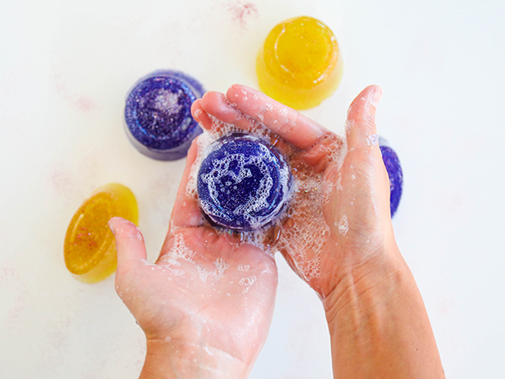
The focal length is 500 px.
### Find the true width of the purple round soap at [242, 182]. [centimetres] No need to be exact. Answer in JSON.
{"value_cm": 6}

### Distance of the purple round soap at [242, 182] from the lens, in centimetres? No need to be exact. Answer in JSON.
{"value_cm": 31}

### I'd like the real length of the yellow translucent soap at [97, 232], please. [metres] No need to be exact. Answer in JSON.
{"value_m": 0.08}

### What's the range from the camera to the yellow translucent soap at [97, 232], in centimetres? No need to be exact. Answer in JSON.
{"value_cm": 38}

